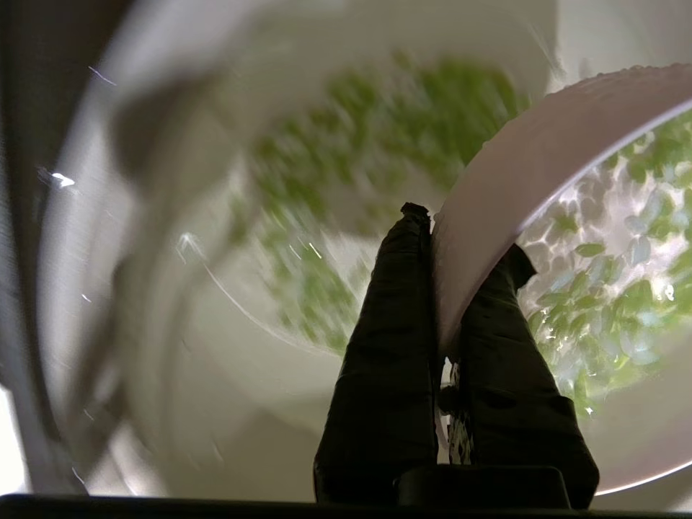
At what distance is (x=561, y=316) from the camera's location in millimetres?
156

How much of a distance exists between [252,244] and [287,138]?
5.2 cm

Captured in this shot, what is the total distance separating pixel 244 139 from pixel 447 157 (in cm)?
9.0

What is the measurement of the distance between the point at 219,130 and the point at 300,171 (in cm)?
3.6

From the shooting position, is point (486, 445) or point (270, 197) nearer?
point (486, 445)

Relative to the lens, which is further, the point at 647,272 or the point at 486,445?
the point at 647,272

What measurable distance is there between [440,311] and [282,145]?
0.126 m

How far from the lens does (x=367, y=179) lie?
0.698ft

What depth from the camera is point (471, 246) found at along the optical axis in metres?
0.097

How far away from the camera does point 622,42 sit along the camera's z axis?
17.5cm

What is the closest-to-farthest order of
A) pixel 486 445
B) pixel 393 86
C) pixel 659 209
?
pixel 486 445 < pixel 659 209 < pixel 393 86

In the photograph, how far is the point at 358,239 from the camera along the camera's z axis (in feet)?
0.741

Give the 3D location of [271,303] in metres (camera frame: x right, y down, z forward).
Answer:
(-0.035, 0.021, 0.229)

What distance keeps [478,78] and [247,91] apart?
9.7 centimetres

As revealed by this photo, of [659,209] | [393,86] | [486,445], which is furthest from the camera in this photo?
[393,86]

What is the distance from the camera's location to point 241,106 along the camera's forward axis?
191mm

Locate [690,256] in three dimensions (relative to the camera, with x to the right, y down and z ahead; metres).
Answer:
(0.113, -0.001, 0.143)

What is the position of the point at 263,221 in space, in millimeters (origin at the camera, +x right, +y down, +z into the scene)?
(-37, -17, 216)

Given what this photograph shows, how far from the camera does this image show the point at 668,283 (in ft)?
0.489

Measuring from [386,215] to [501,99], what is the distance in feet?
0.240

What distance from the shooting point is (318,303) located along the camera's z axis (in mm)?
232

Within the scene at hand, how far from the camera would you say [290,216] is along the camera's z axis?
217 millimetres
